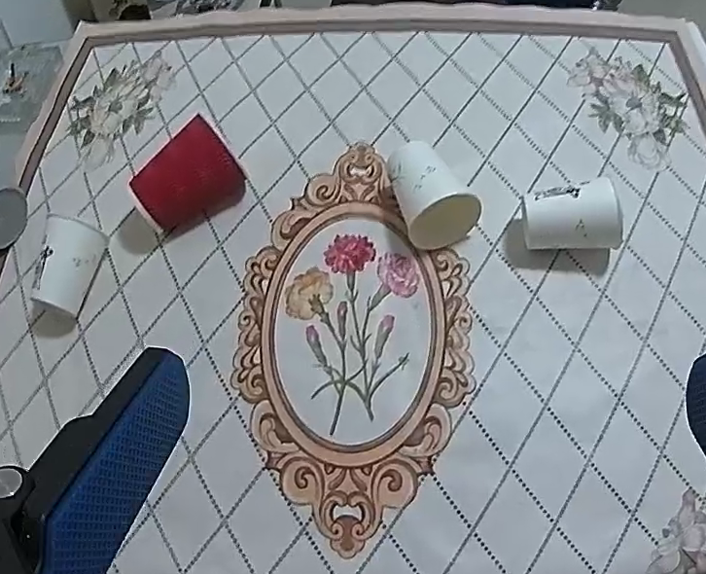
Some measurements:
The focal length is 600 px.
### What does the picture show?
Several paper cups lie on their sides on a floral tablecloth, with blue and black gripper fingers at the edges of the view.

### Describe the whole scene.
A table is covered with a pale cloth printed with a diamond lattice, flowers in the corners and an ornate oval frame around carnations in the middle. Three white cups and one red ribbed cup lie tipped over across the upper half. Blue and black gripper fingers reach in from the left and right edges.

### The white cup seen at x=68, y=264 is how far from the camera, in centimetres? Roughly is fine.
55

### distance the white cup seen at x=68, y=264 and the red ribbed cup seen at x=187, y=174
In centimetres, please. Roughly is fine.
15

